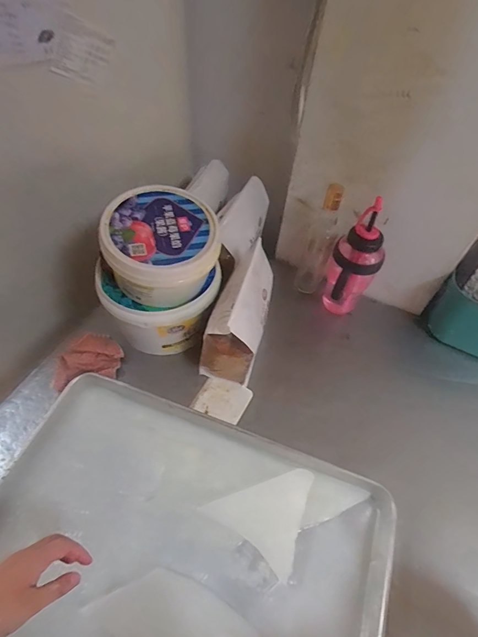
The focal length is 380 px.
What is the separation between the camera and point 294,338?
2.650ft

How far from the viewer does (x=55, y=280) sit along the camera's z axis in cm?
108.4

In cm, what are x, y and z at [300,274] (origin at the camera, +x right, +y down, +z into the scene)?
(15.1, -10.8, 91.5)

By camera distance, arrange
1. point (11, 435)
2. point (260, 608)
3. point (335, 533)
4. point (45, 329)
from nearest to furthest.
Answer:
point (260, 608)
point (335, 533)
point (11, 435)
point (45, 329)

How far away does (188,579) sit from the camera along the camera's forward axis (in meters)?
0.549

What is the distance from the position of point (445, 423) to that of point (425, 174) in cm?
46.6

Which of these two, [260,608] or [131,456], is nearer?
[260,608]

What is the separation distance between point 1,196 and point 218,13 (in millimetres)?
616

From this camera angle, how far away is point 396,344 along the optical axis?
0.848m

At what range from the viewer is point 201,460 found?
2.111 ft

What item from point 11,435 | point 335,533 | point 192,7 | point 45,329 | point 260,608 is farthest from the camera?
point 45,329

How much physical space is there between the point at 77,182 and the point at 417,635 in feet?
3.404

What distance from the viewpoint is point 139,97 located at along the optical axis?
0.803 m

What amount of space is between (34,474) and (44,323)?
2.136ft

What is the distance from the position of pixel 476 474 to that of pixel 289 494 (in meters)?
0.334

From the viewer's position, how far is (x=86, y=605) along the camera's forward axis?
0.513 m

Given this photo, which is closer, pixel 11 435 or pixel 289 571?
pixel 289 571

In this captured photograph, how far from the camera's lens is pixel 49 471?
61.0 cm

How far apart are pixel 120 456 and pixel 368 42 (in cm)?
76.2

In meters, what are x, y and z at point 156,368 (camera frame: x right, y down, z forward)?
(-0.165, 0.100, 0.748)

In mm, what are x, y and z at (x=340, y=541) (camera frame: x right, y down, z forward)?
(159, 350, 591)

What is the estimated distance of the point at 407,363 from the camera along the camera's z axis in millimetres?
816

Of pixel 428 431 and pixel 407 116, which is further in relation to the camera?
pixel 428 431
